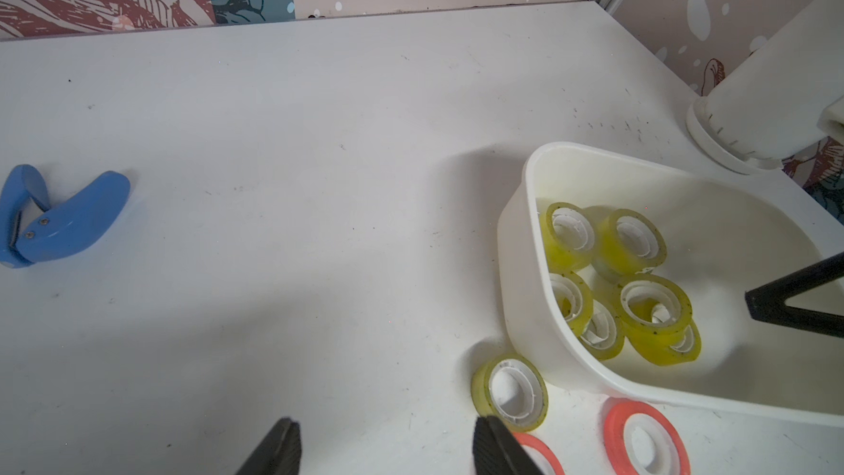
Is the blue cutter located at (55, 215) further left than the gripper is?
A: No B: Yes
B
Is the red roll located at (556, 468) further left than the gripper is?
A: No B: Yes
A
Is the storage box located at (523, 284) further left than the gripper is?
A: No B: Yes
A
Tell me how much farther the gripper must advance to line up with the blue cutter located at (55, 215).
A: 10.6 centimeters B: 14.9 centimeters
A
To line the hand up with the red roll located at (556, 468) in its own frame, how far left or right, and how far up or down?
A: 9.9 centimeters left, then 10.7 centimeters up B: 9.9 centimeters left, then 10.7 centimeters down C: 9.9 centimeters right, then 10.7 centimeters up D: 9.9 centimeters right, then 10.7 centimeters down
D
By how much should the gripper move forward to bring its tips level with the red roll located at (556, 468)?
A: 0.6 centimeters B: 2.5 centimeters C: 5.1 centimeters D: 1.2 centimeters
C
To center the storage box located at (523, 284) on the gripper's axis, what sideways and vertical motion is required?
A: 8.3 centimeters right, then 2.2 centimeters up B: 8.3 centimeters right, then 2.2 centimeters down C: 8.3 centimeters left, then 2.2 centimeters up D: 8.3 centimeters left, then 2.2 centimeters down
B
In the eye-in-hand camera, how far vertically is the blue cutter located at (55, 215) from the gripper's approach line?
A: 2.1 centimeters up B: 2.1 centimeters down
A
